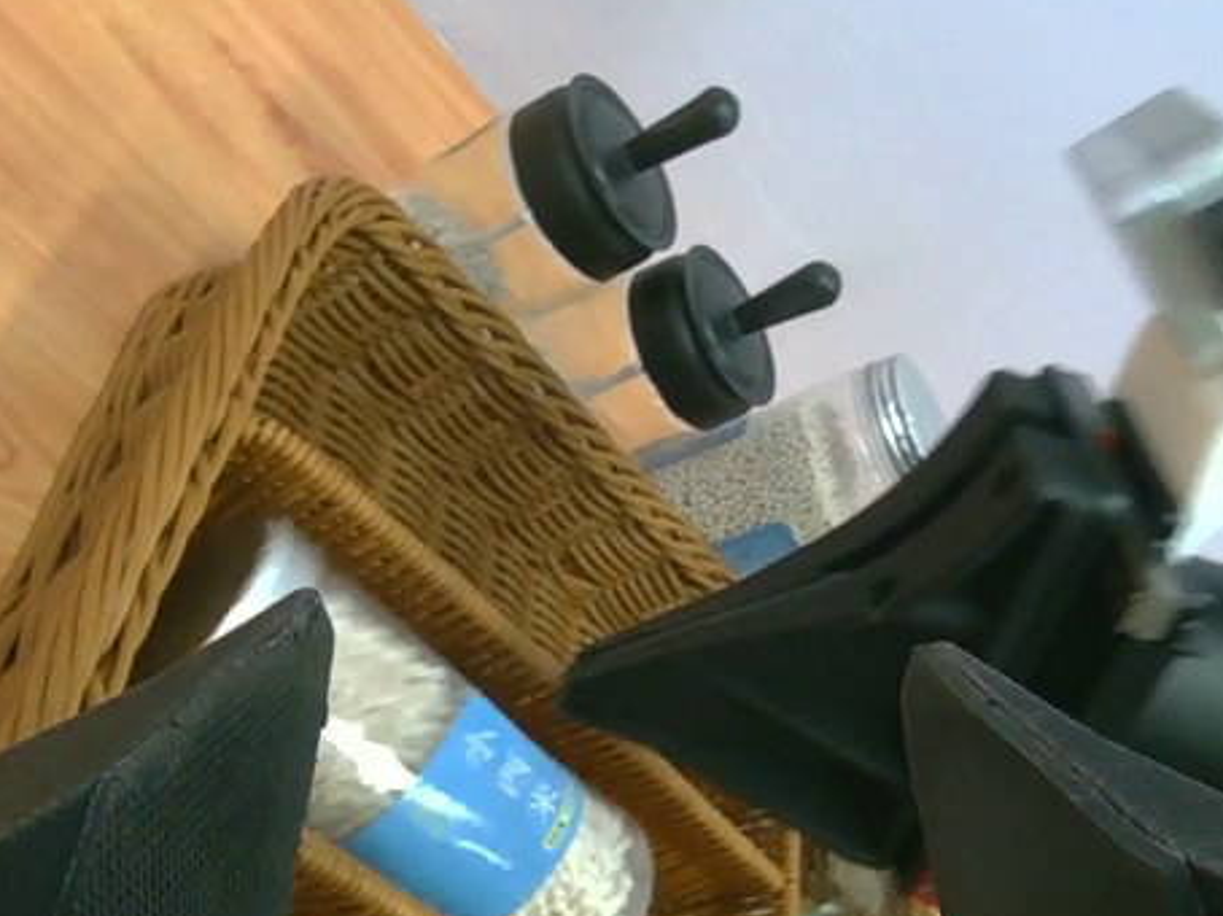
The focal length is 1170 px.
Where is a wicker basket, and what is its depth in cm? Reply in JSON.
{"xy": [335, 397], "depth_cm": 36.0}
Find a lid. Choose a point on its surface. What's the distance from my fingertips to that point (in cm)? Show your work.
Where the fingertips would meet: pixel (632, 660), depth ≈ 14.9 cm
Lid: pixel (588, 154), depth ≈ 35.8 cm
Forward = object depth − fingertip depth = 35.8 − 14.9 = 20.9 cm
Right of the fingertips ≈ -1.4 cm
Down from the fingertips ≈ -12.9 cm
Total distance = √(forward² + right² + down²) = √(20.9² + (-1.4)² + (-12.9)²) = 24.6 cm
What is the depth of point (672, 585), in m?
0.44
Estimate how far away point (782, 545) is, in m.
0.44
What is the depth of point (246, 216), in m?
0.38
